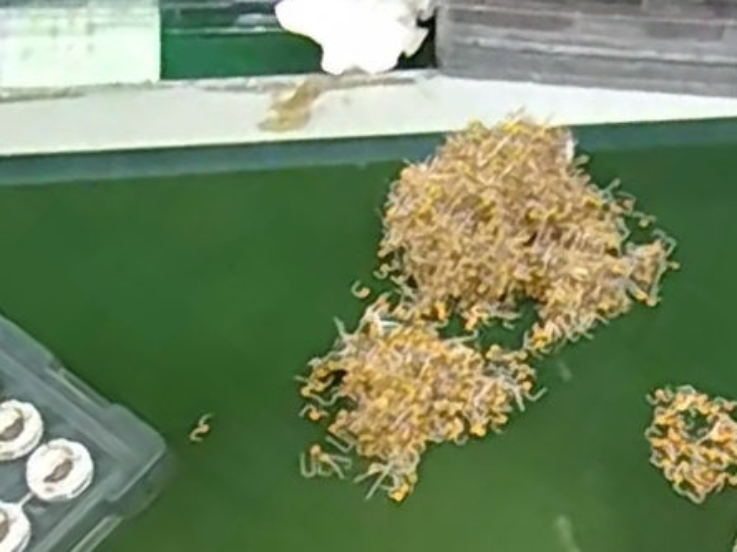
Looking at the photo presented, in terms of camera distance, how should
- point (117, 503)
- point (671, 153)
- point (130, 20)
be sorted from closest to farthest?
point (117, 503) → point (671, 153) → point (130, 20)

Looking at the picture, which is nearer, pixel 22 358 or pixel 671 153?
pixel 22 358

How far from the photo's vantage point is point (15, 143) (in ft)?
1.740

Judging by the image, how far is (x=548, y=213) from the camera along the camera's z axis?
1.565 ft

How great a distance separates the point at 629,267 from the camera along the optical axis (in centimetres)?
47.9

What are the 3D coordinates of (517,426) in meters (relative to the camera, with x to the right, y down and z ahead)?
(0.063, 0.063, 0.438)

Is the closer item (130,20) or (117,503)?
(117,503)

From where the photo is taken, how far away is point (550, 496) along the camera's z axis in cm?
42.2

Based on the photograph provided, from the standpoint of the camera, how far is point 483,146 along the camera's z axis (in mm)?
494

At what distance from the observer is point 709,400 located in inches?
17.43

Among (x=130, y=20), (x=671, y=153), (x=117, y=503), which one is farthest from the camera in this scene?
(x=130, y=20)

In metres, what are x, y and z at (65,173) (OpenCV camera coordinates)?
(-0.145, -0.051, 0.516)

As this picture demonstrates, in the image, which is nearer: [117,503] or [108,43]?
[117,503]

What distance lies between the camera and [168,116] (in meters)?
0.543

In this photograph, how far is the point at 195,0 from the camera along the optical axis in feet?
1.984

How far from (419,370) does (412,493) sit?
4.9cm

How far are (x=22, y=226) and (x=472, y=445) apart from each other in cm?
23.7

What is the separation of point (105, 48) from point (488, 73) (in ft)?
0.704

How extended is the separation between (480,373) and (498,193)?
8.1 centimetres

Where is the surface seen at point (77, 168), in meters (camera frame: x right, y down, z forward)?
(-0.141, -0.053, 0.519)

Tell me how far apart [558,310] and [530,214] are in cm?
4.6

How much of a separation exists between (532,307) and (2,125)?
0.916ft

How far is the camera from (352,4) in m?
0.560
